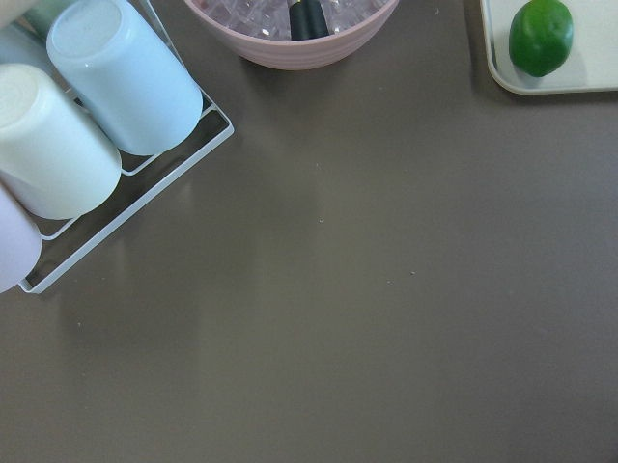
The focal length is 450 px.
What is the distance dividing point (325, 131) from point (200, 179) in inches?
4.75

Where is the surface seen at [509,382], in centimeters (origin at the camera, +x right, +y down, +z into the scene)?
(16.2, 12.1, 36.4)

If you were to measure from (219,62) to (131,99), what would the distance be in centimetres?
17.1

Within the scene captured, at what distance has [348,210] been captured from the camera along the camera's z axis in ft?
1.29

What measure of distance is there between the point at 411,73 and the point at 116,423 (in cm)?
39.6

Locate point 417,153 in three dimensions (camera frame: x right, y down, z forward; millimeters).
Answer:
(96, -72, 401)

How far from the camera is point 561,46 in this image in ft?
1.23

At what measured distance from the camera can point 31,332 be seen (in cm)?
37.8

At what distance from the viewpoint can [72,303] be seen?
382 millimetres

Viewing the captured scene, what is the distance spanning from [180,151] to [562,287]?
349 millimetres

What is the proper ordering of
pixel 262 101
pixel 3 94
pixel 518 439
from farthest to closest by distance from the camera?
pixel 262 101, pixel 518 439, pixel 3 94

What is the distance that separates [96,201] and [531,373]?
0.36 m

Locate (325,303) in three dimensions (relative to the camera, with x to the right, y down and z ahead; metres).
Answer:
(0.014, 0.058, 0.378)

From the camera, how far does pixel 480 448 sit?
0.36 m

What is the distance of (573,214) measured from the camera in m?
0.39

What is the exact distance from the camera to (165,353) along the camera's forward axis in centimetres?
37.3

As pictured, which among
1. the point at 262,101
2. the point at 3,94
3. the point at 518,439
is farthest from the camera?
the point at 262,101

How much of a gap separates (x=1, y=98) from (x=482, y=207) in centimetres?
35.4

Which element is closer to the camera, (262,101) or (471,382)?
(471,382)

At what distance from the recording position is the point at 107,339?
376 millimetres

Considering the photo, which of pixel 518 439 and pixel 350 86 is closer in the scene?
pixel 518 439

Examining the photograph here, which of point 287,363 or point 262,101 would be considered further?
point 262,101

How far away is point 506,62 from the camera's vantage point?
412 mm
